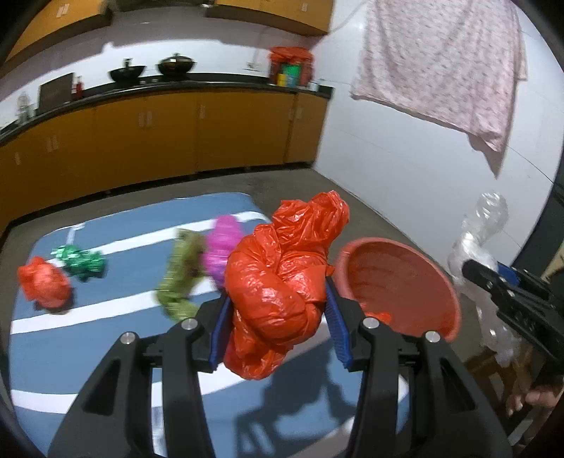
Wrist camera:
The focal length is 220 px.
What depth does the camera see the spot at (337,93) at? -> about 62.7 inches
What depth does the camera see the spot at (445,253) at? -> about 44.6 inches
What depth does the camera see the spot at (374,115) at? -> about 53.7 inches
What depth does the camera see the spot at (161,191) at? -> about 54.5 inches
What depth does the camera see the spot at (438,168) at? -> about 41.9 inches
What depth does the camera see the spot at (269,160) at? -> about 71.5 inches
